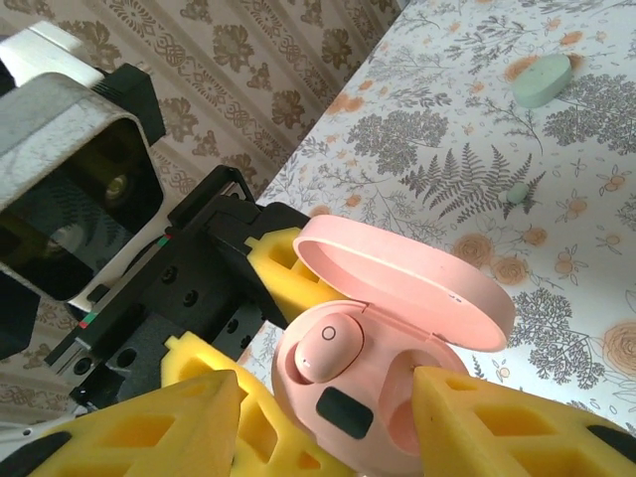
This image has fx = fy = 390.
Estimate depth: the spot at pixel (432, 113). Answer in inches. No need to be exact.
Roughly 20 in
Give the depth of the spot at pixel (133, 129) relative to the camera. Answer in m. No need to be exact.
Roughly 0.09 m
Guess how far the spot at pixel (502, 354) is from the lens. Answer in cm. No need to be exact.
Roughly 32 cm
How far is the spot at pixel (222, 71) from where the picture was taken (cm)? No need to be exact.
Roughly 60 cm
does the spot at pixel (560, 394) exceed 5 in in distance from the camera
Yes
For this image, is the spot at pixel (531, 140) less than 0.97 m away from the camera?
Yes
